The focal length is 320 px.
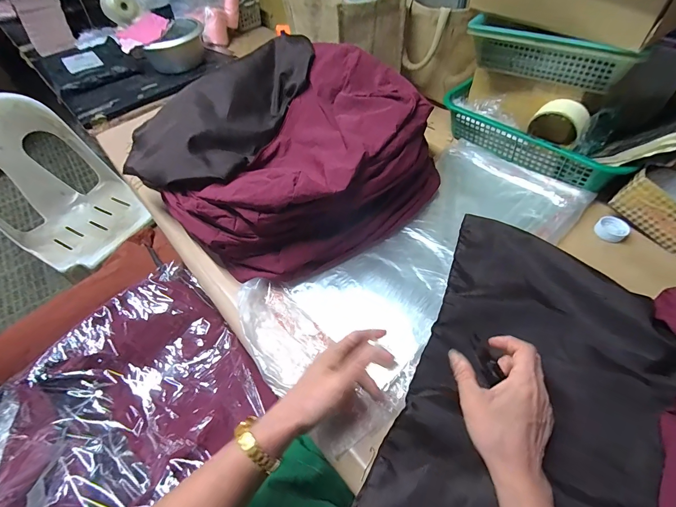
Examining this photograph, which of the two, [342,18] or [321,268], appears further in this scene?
[342,18]

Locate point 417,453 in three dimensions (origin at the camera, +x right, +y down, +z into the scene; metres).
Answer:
(0.085, 0.213, 0.346)

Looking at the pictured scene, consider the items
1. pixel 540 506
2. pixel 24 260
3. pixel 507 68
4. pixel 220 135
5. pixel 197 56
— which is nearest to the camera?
pixel 540 506

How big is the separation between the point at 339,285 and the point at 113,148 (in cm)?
82.7

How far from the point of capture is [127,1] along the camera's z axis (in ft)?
4.012

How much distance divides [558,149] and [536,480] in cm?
49.3

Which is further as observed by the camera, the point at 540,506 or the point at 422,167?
the point at 422,167

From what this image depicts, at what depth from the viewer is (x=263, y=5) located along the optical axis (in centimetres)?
145.0

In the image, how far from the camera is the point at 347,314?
17.99 inches

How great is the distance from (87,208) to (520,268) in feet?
5.135

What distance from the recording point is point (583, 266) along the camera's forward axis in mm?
430

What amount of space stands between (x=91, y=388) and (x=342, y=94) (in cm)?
63.0

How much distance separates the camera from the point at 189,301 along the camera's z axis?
609mm

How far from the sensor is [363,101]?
508mm

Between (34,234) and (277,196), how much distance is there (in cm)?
133.3

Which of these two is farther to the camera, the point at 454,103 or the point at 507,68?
the point at 454,103

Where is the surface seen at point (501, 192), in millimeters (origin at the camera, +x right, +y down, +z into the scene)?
(287, -107, 568)

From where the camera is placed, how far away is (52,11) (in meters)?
1.242

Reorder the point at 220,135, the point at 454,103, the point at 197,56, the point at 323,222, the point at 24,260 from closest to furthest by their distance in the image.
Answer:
the point at 323,222 → the point at 220,135 → the point at 454,103 → the point at 197,56 → the point at 24,260

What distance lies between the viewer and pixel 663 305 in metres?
0.394

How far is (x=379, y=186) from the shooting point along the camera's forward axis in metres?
0.466

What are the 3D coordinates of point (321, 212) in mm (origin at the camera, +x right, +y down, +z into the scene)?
(-22, -56, 450)

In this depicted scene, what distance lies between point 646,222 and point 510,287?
0.258 meters
